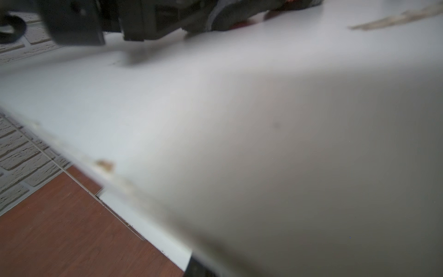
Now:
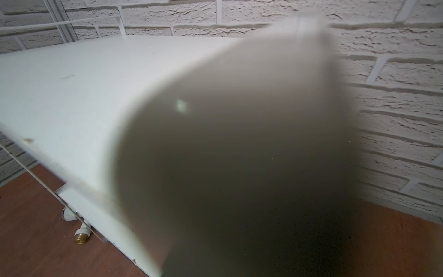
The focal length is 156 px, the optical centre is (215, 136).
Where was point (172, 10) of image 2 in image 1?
out of view
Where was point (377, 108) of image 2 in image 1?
out of view
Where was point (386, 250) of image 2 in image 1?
out of view
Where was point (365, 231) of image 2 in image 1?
out of view
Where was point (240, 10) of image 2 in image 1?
out of view
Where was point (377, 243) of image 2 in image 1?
out of view
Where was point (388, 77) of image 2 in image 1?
out of view
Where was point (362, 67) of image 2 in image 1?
out of view
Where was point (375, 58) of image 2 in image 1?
out of view
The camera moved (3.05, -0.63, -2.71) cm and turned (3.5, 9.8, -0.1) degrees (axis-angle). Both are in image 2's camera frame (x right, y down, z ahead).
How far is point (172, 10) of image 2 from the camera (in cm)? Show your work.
Same point in image 1: out of view, so can't triangulate
Depth by eye ≈ 37.1 cm
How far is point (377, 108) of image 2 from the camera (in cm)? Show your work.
Same point in image 1: out of view, so can't triangulate
Depth by eye ≈ 32.1 cm
